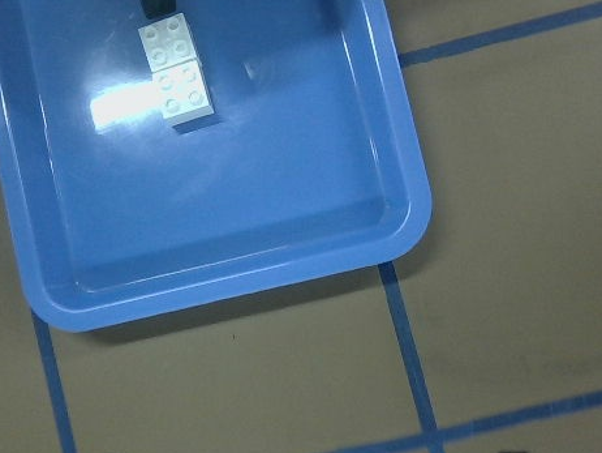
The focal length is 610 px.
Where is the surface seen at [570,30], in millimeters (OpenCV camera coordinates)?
(175, -127, 411)

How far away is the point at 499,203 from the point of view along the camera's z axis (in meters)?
0.402

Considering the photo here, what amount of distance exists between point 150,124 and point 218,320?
0.142 m

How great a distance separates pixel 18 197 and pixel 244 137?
15.3cm

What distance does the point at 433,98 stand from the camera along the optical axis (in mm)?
411

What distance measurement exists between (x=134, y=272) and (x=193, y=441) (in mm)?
120

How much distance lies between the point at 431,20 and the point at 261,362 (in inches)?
10.01

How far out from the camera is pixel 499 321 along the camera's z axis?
395 mm

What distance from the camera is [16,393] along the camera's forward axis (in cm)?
40.3

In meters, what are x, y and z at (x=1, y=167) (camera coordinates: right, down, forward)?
(-0.195, -0.038, 0.386)

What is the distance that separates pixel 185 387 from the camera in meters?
0.399

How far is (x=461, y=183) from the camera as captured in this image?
15.93 inches

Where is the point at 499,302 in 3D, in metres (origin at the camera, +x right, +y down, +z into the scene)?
(0.127, 0.049, 0.396)

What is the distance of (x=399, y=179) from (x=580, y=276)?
0.131 meters

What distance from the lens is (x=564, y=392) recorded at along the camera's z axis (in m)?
0.389

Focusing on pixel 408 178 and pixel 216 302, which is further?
pixel 216 302

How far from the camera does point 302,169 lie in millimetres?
408

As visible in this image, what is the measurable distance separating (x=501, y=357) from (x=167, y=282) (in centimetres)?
22.0

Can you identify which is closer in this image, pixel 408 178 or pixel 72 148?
pixel 408 178

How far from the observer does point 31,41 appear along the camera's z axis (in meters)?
0.425
